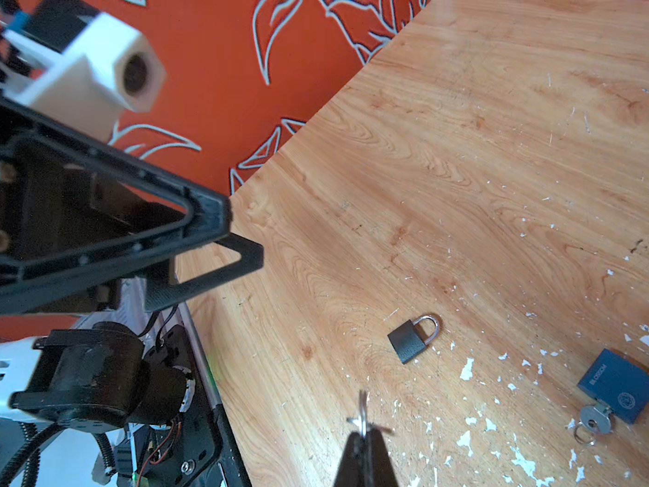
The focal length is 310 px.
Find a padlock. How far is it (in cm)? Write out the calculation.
Location: (404, 338)
Opposite edges: (394, 349), (438, 319)
Span in the image = √((438 - 394)² + (349 - 319)²) = 53 px
Real span ≈ 5.3 cm
Distance from the camera = focal length × real span / span in the image = 310 × 5.3 / 53 = 31.0 cm
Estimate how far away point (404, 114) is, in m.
0.48
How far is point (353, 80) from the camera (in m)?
0.58
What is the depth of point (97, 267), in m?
0.11
